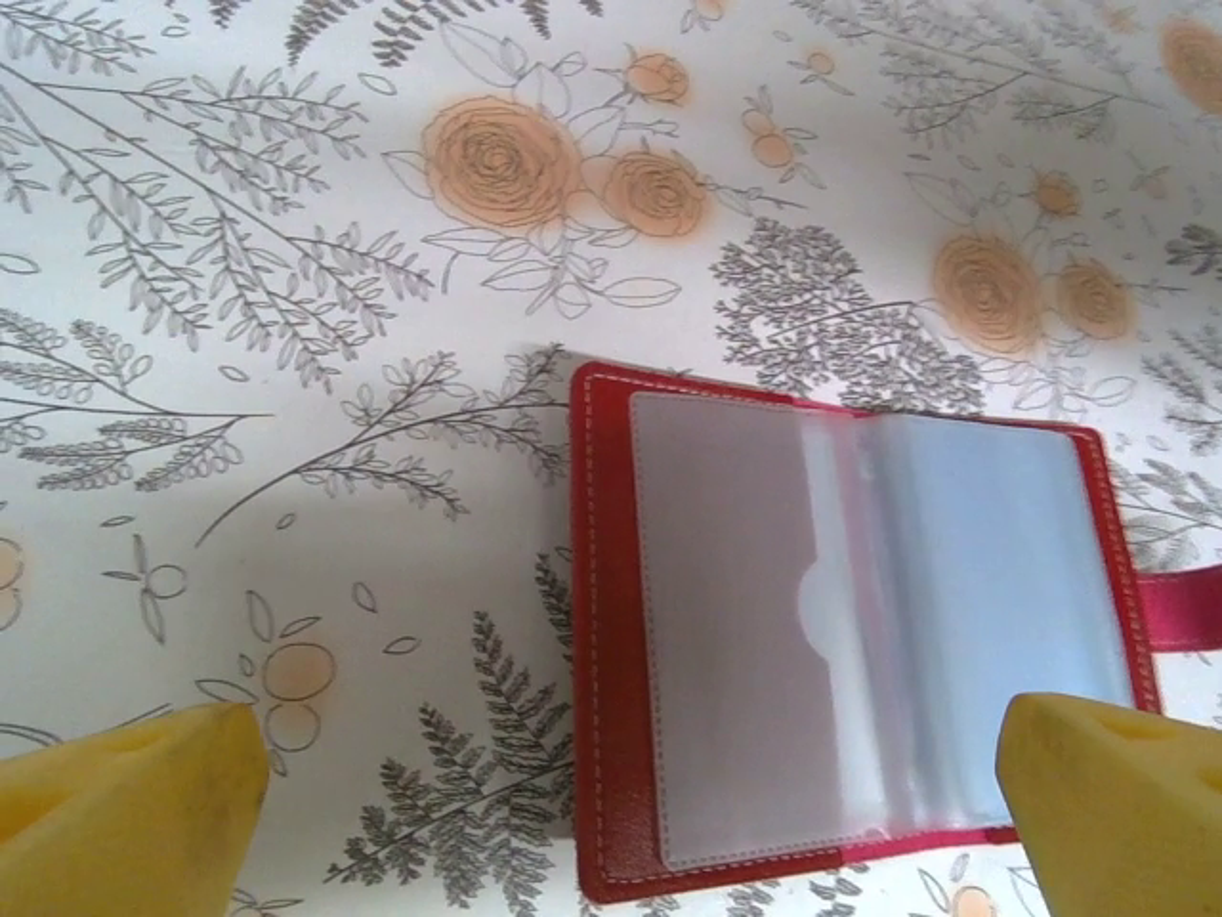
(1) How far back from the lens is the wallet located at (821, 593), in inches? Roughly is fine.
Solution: Approx. 7 inches.
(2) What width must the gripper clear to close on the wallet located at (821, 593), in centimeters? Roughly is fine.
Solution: Approx. 10 centimeters.
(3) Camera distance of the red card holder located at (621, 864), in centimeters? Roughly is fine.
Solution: Approx. 13 centimeters.
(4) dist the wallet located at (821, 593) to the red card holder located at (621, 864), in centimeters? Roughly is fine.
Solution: Approx. 7 centimeters.
